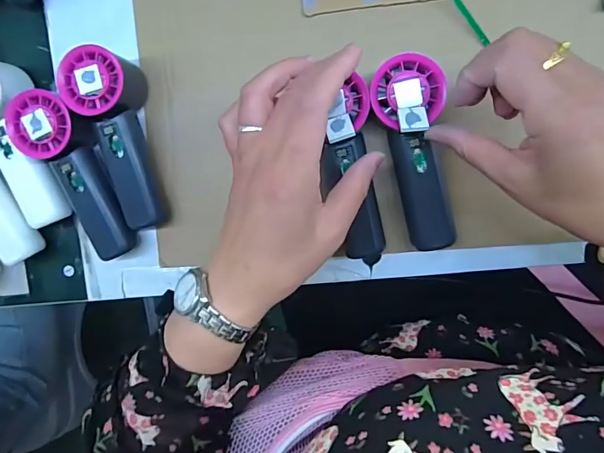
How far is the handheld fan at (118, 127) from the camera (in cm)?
36.7
